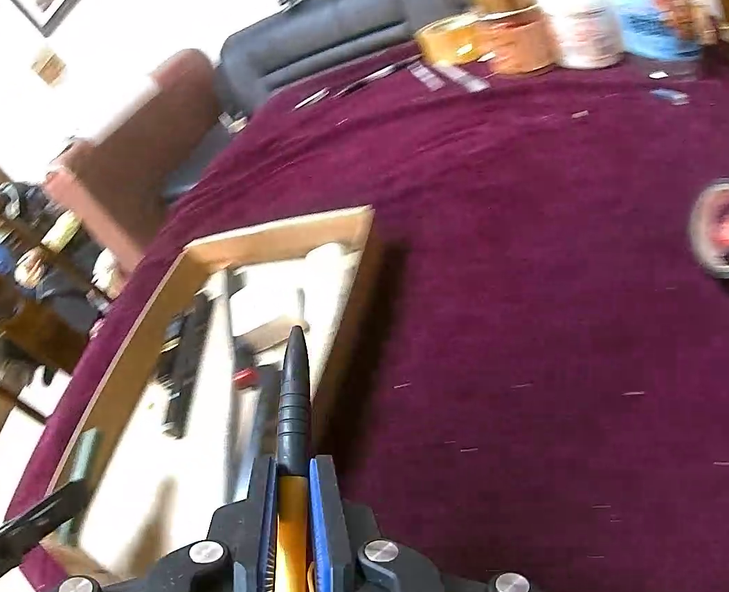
The estimated depth of the point at <24, 115> from the camera is 1957 millimetres.
Of the point at <83, 109> and the point at <380, 500>, the more distant from the viewpoint is the point at <83, 109>.
The point at <24, 115> lies at a distance from the point at <337, 525> of about 3132 millimetres.
The range offset of the point at <371, 66> beyond the point at <503, 284> is 385 millimetres.
The point at <337, 525> sits 80 millimetres from the camera.
